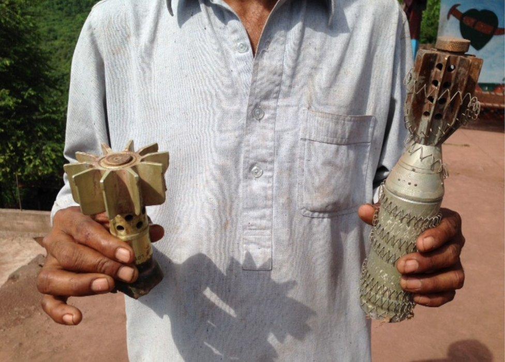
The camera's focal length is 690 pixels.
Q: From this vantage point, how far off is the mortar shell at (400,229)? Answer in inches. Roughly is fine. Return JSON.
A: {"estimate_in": 31}
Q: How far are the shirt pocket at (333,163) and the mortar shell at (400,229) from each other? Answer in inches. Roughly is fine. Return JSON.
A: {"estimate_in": 6}
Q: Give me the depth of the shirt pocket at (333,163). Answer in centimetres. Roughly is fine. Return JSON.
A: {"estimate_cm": 90}
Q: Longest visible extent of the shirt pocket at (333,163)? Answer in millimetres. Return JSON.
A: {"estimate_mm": 134}
